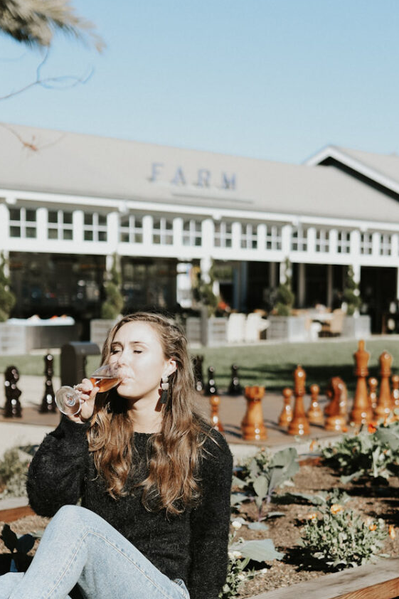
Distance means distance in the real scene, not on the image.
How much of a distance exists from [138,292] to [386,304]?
31.4 feet

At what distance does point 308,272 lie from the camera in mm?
38247

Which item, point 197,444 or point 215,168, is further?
point 215,168

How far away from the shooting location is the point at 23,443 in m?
10.3

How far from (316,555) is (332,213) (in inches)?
1240

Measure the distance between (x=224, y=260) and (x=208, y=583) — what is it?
29.9m

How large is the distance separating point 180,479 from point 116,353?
1.29 ft

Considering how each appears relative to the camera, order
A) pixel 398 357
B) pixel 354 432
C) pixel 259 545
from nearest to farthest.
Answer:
pixel 259 545 < pixel 354 432 < pixel 398 357

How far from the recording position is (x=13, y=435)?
11137 mm

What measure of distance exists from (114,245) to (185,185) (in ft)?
13.9

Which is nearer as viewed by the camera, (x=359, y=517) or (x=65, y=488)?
(x=65, y=488)

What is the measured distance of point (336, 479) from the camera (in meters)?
6.79

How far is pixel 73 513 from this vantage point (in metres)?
3.04

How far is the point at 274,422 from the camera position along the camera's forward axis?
11965mm

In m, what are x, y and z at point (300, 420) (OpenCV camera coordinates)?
(0.86, 1.03, 10.05)

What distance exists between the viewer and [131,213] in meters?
30.1

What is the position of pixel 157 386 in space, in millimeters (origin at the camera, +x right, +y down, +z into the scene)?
(-119, 247, 3361)

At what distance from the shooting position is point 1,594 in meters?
2.97

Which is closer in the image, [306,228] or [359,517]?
[359,517]

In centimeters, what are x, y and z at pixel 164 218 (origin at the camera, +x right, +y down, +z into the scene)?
(-90, -207, 3129)

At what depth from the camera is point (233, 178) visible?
114ft

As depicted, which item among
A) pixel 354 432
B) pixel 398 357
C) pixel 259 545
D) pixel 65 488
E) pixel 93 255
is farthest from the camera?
pixel 93 255

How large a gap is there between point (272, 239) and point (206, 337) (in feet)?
25.3
